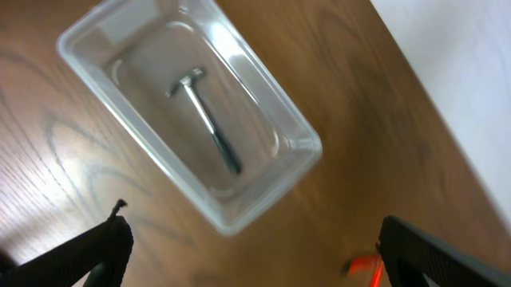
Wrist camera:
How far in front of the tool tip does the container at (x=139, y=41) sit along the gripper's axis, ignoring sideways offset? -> 14.1 inches
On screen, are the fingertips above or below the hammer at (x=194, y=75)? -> Below
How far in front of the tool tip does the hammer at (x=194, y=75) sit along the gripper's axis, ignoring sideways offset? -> 14.0 inches
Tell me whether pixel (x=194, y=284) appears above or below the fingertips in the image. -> Below
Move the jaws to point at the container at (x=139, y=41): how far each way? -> Left by 7.1 inches, up by 1.9 inches
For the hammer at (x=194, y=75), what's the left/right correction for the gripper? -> Left by 3.9 inches
